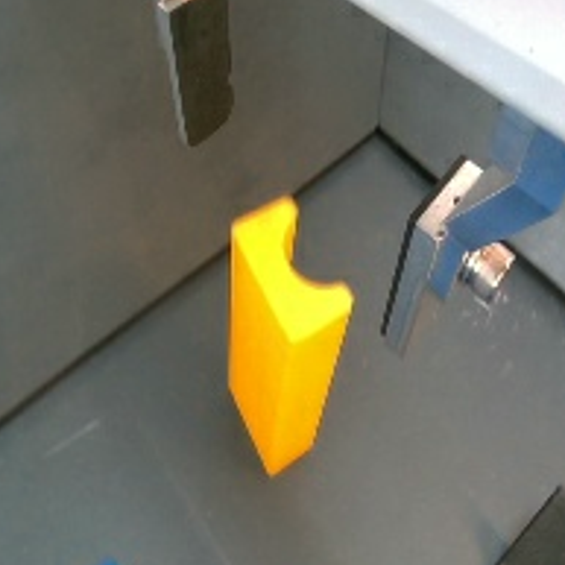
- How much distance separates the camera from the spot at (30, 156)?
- The depth is 23.3 cm.
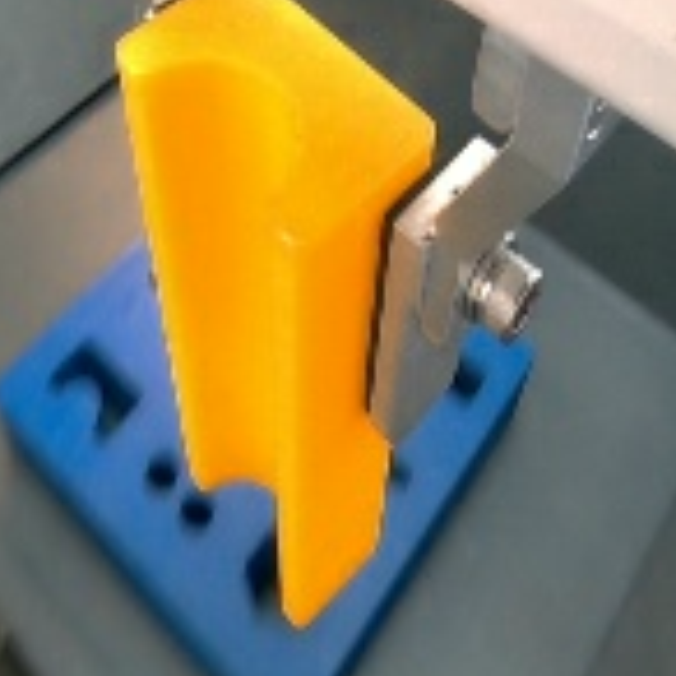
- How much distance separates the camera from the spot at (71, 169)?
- The depth is 55.8 cm.
